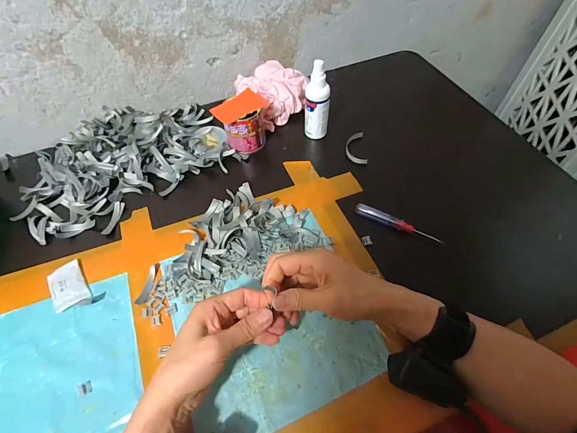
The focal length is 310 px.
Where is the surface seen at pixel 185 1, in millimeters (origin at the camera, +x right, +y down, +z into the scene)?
(-158, -328, 468)

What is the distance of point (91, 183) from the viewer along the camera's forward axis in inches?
18.96

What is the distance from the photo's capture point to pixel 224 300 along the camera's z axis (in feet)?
0.993

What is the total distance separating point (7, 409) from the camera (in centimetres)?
32.3

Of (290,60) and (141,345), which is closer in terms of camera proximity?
(141,345)

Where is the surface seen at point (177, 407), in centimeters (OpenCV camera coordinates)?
(-9.4, 16.0, 25.7)

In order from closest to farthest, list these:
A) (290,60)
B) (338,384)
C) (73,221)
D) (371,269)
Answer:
(338,384)
(371,269)
(73,221)
(290,60)

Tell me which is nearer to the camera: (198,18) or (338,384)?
(338,384)

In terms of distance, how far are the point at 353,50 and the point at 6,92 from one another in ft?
2.037

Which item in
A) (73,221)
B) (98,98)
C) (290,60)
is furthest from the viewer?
(290,60)

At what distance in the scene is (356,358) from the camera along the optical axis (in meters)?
0.341

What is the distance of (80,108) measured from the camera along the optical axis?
20.70 inches

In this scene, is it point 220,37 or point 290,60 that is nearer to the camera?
point 220,37

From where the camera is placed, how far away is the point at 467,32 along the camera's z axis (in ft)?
2.396

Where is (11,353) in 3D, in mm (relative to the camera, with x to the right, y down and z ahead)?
(-320, 159, 354)

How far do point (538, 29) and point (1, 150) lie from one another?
1216 millimetres

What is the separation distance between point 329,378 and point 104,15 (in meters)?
0.572

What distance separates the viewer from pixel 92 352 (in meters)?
0.352

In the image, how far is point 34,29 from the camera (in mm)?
425

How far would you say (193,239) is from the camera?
42.3 centimetres

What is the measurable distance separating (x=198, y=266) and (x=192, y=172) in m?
0.173

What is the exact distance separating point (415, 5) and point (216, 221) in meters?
0.603

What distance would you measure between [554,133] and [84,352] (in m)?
0.923
